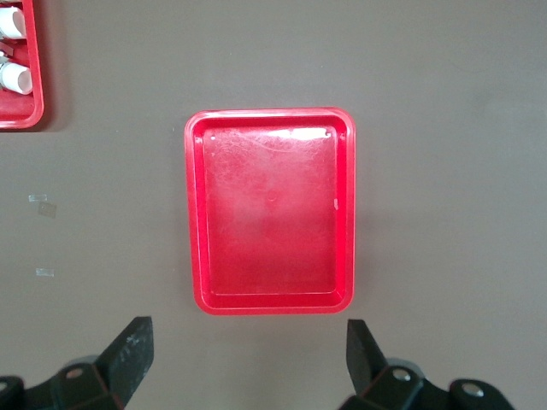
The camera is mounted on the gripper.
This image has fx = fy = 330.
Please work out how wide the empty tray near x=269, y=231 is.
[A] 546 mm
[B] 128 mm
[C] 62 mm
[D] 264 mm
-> [D] 264 mm
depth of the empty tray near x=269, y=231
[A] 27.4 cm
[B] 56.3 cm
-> [B] 56.3 cm
